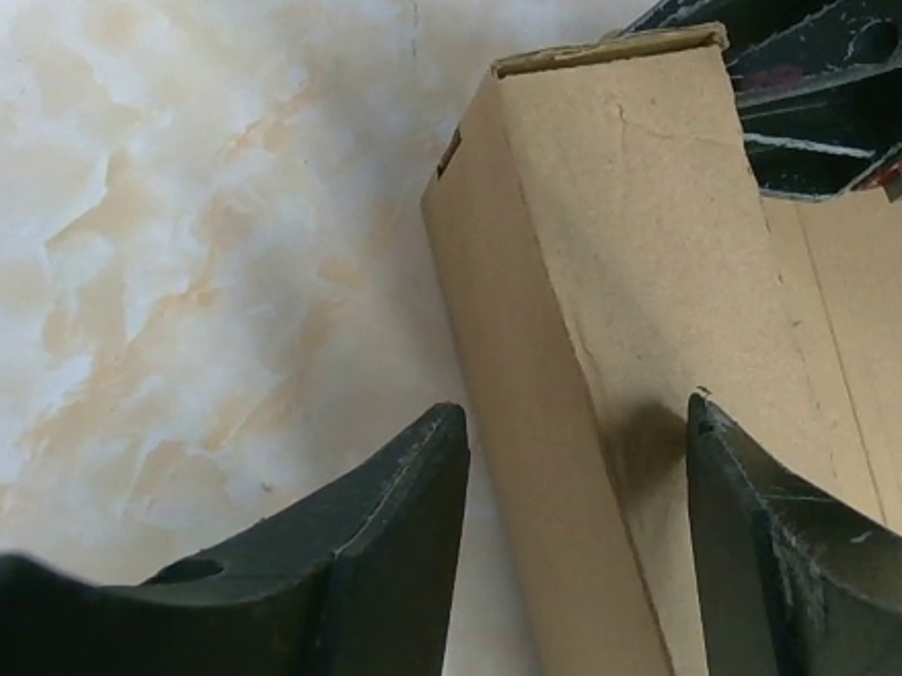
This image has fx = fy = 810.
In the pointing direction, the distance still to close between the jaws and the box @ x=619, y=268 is 0.02 meters.
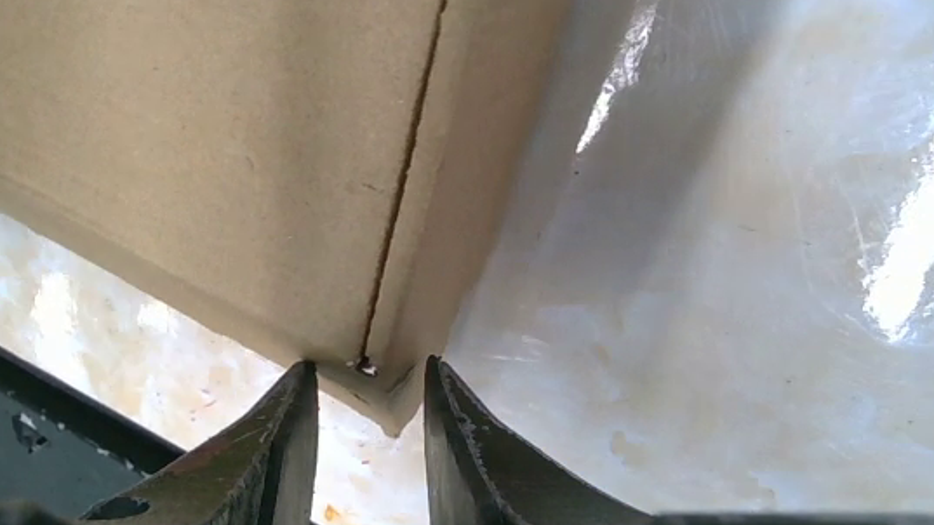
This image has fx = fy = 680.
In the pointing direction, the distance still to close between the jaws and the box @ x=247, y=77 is 0.03 meters.
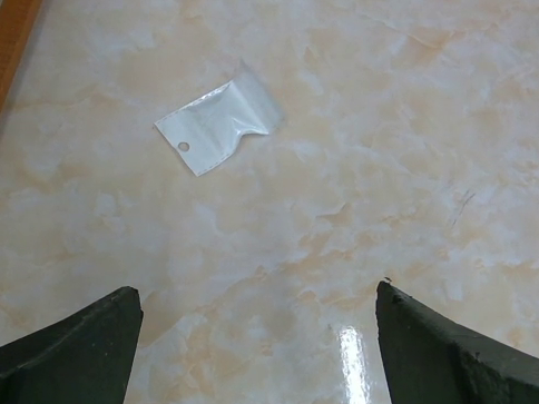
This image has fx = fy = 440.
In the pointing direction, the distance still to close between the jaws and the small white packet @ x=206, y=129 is 0.17 meters.
